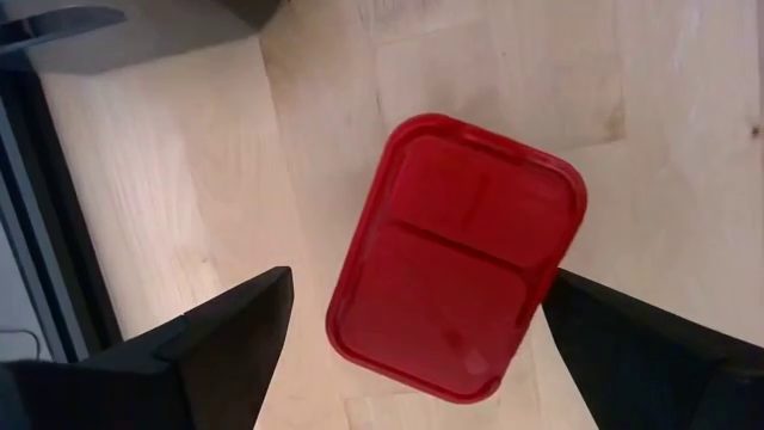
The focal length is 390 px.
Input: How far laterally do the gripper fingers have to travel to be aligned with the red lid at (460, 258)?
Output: Right: 0.3in
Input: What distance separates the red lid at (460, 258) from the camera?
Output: Roughly 3.7in
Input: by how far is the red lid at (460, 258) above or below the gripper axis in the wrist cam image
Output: Up: 0.6in
